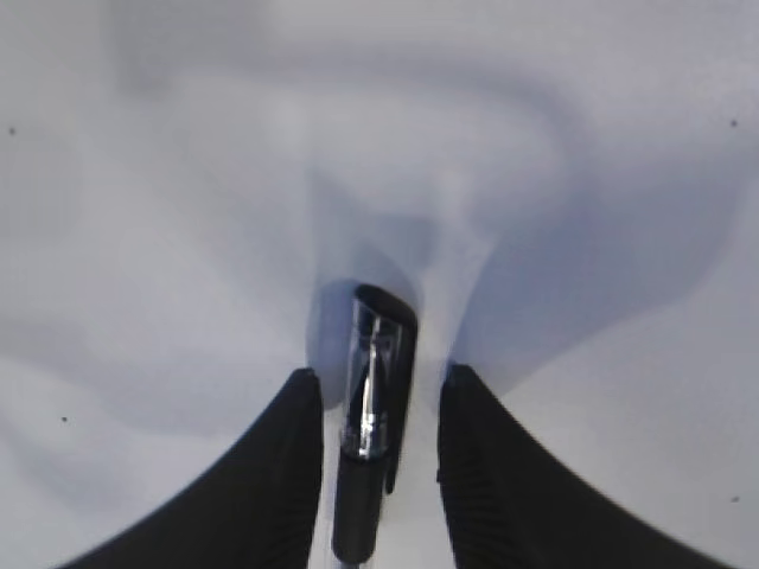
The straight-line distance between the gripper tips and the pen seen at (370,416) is 0.3 inches.
